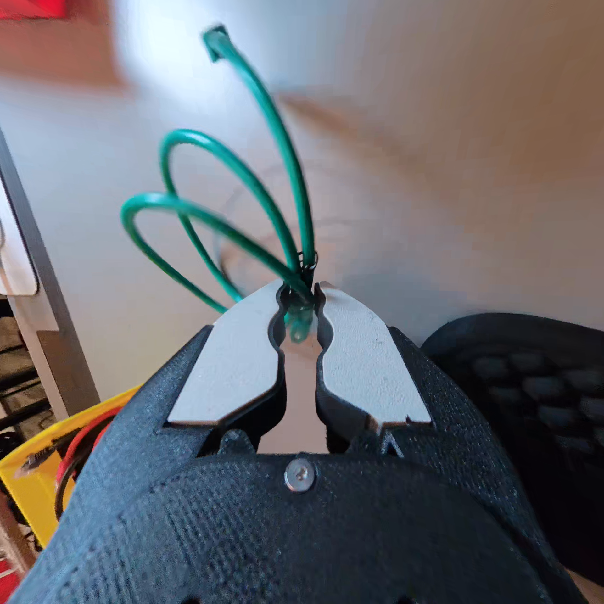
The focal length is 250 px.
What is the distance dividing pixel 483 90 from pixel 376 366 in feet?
0.45

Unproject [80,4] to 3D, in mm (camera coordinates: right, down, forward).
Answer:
(-179, -241, 205)

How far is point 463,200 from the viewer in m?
0.13

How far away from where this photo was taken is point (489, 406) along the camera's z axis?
0.434 feet

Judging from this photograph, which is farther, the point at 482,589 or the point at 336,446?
the point at 336,446

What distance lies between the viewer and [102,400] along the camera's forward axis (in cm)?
37.7

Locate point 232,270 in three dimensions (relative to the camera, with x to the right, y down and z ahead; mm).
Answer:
(-58, -26, 208)

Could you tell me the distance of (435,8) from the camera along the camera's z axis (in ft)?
0.39

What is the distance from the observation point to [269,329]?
9.3 cm

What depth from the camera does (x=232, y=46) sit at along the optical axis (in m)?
0.11

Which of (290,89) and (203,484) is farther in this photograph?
(290,89)

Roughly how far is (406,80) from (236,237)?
12.0 centimetres

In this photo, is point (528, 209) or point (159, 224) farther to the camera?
point (159, 224)

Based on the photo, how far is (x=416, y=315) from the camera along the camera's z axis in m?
0.15

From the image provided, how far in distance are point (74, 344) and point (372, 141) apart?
461 mm

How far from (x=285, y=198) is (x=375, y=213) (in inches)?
2.45

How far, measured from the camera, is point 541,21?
0.344ft
